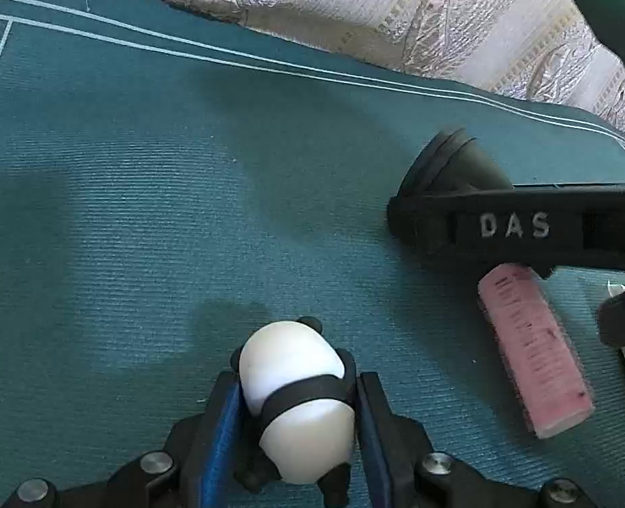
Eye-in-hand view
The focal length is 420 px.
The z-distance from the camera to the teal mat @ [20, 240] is 14.3 cm.
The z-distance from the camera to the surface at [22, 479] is 8.9 cm.
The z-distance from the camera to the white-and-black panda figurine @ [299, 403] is 10.3 cm.
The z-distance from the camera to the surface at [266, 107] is 24.4 cm.
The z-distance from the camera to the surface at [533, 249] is 10.1 cm.
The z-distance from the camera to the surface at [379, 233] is 18.9 cm.
